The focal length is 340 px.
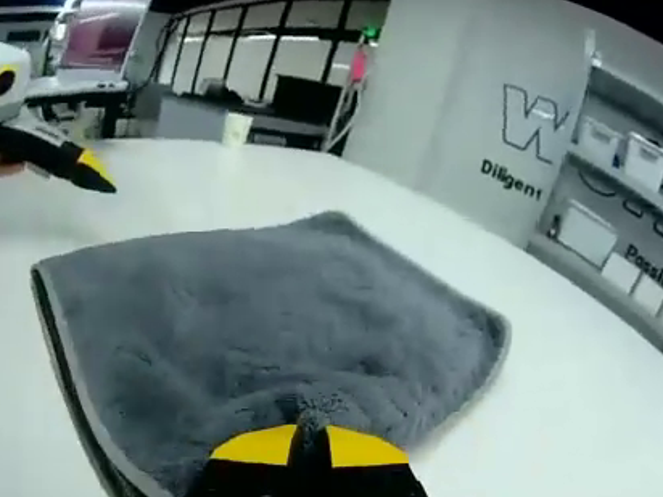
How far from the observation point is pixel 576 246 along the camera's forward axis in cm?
172.8

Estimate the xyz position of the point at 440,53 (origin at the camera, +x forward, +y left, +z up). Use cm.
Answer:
(228.5, -88.5, 154.2)

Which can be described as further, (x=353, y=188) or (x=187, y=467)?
(x=353, y=188)

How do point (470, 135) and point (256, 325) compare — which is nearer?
point (256, 325)

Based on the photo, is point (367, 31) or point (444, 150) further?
point (367, 31)

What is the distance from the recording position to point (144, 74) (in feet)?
17.87

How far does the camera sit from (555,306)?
0.52m

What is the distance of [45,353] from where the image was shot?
0.457 ft

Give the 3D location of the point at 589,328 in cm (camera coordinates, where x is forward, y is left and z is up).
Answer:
(48.6, -48.5, -13.6)

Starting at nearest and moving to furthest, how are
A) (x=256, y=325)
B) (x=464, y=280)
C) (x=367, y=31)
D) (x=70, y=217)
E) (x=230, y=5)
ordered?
(x=256, y=325) < (x=70, y=217) < (x=464, y=280) < (x=367, y=31) < (x=230, y=5)

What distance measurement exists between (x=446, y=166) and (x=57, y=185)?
260.1 cm

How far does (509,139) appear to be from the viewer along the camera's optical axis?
2243 mm

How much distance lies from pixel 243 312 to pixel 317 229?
190mm

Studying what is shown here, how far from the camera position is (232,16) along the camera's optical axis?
4.45 m

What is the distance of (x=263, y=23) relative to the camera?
4.11 m

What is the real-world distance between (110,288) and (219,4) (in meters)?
6.13

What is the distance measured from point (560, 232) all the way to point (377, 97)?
175.3 cm

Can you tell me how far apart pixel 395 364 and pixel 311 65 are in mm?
4263

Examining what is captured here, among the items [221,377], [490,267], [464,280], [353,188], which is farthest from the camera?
[353,188]

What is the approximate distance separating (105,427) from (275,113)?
2980 mm

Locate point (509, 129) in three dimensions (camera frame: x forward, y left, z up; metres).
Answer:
(2.228, -1.360, 0.914)

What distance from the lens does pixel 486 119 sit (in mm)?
2307

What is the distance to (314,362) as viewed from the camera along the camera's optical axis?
0.658 ft
